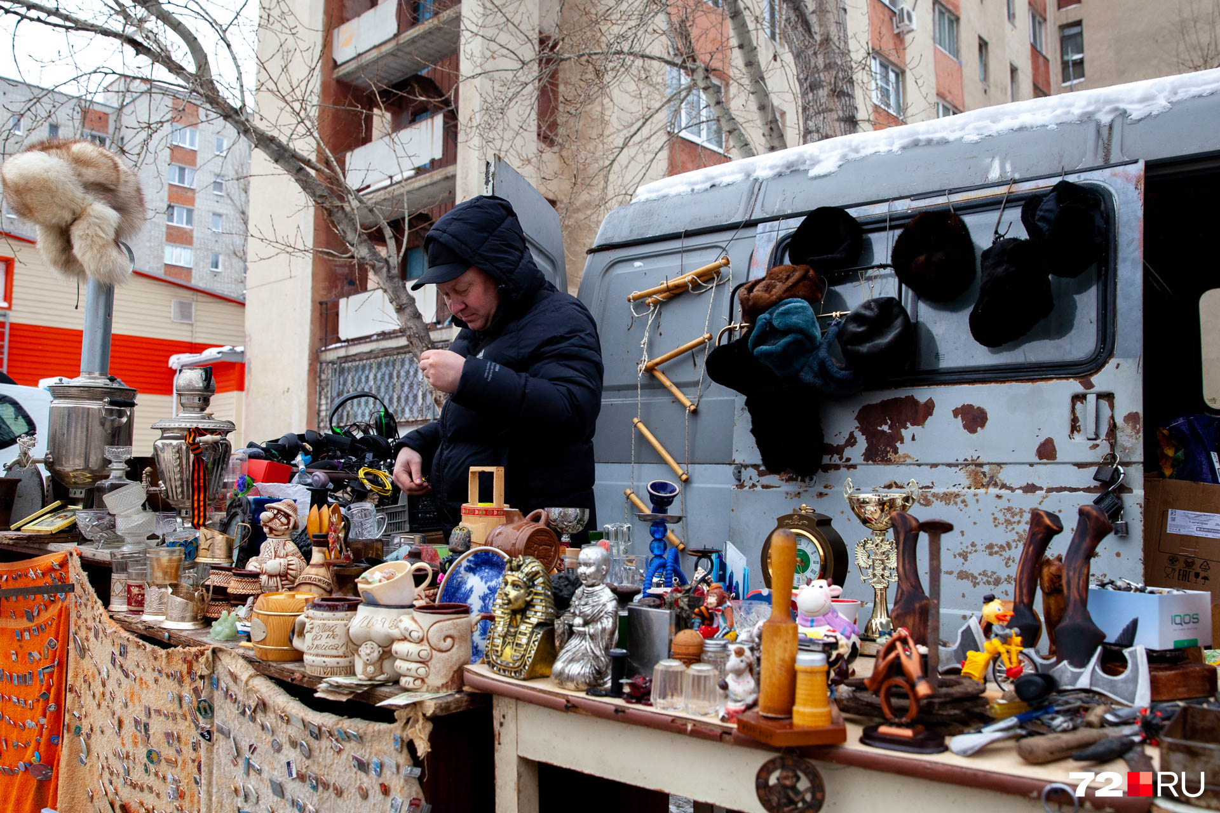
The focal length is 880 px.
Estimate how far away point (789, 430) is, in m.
3.145
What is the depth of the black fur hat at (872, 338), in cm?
297.7
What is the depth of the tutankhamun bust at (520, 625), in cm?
180.5
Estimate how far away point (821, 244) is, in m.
3.256
